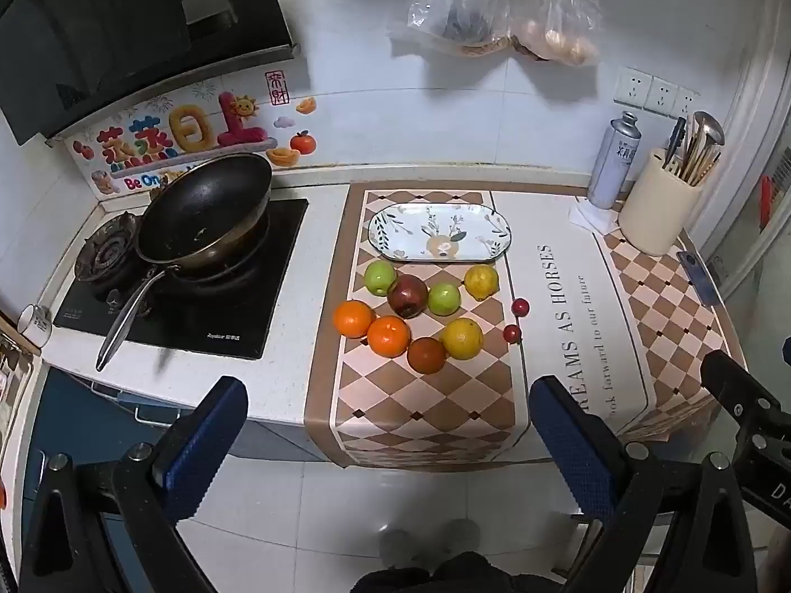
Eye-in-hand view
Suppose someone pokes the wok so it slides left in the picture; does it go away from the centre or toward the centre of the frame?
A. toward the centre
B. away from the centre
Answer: B.
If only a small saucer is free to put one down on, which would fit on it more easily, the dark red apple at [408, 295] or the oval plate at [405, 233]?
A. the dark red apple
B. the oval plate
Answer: A.
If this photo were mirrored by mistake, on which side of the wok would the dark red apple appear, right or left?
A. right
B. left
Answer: B.
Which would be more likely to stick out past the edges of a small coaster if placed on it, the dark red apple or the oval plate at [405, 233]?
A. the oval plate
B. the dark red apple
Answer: A.
